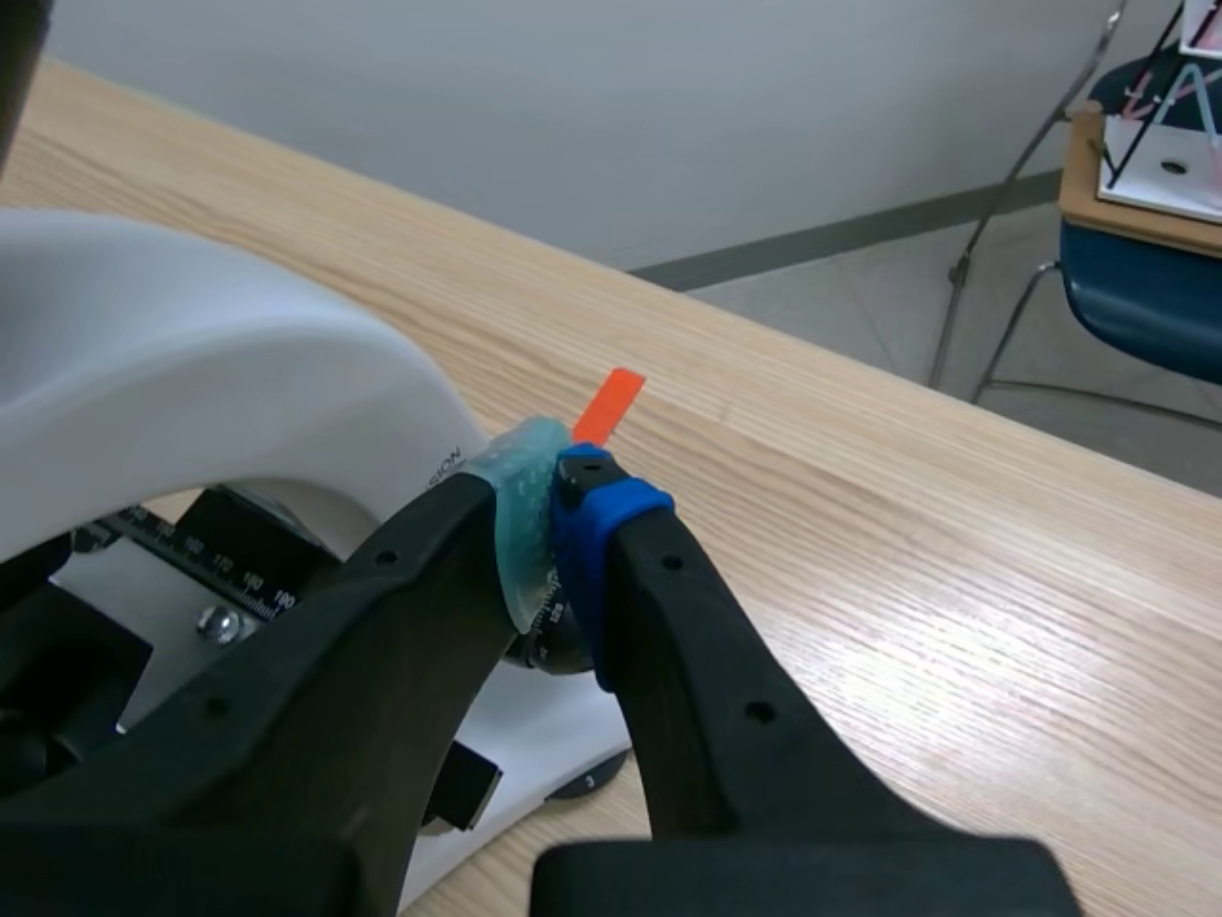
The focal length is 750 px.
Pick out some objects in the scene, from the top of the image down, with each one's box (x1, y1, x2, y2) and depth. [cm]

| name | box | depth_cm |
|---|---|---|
| blue chair | [930, 0, 1222, 388] | 94.6 |
| brown wooden board | [1060, 111, 1222, 258] | 86.8 |
| blue chair | [972, 224, 1222, 430] | 81.5 |

